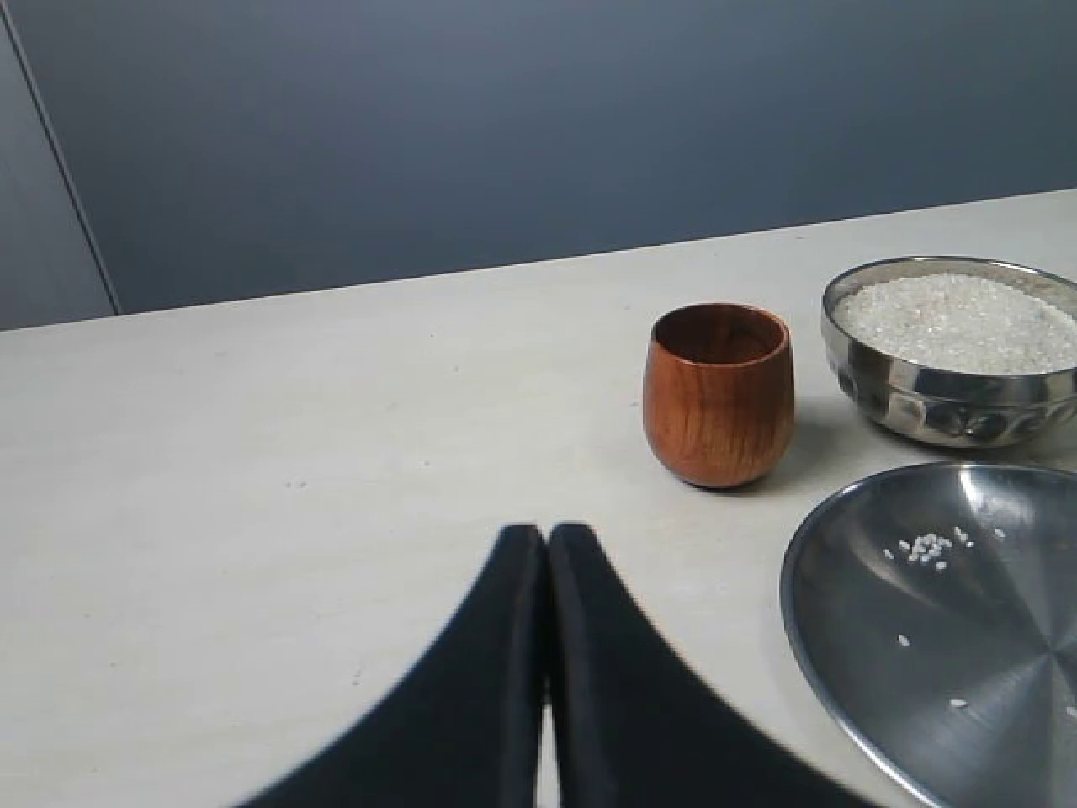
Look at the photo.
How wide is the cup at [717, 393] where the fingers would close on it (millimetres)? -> Roughly 70 millimetres.
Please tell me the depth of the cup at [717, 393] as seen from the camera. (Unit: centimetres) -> About 38 centimetres.
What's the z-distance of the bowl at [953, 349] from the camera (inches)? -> It's about 16 inches away.
